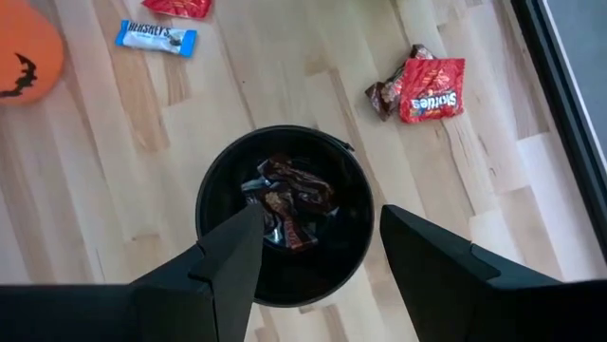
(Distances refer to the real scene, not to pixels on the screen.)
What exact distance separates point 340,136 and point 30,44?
1.110 ft

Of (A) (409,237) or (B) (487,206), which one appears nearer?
(A) (409,237)

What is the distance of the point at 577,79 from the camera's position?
371 millimetres

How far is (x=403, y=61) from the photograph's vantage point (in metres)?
0.372

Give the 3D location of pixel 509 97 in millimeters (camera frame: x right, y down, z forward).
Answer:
(251, -86, 369)

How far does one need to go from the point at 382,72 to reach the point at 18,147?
1.481 feet

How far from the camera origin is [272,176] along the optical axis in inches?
13.27

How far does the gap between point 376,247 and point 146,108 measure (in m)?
0.321

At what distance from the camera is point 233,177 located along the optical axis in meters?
0.309

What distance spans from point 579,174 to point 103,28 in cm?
59.9

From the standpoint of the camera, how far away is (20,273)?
0.364 metres

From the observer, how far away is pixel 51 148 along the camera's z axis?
371 millimetres

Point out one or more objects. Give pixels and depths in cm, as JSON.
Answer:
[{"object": "black cup", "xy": [213, 191], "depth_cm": 27.2}]

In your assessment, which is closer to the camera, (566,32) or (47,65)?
(47,65)

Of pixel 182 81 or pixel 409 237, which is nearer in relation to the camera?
pixel 409 237

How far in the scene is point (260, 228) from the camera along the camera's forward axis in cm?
9.6

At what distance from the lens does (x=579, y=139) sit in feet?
1.143

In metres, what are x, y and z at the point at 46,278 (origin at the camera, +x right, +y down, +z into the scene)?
(-0.304, 0.131, 0.364)
